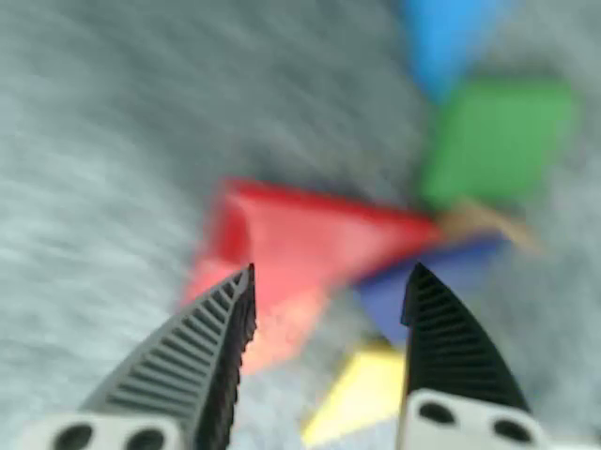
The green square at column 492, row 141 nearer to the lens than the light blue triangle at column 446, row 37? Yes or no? No
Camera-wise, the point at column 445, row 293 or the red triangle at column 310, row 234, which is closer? The nearer one is the point at column 445, row 293.
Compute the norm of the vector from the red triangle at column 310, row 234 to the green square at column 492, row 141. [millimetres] Looks like 62 millimetres.
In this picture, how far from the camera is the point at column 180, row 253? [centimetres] Looks like 13.5 centimetres.
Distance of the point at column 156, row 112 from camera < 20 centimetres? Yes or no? Yes
